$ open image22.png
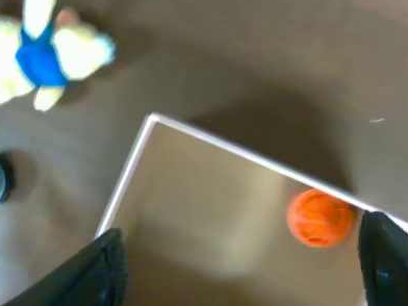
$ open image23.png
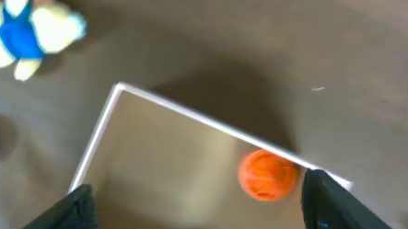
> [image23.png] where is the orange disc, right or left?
Right.
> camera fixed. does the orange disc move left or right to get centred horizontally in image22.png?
Left.
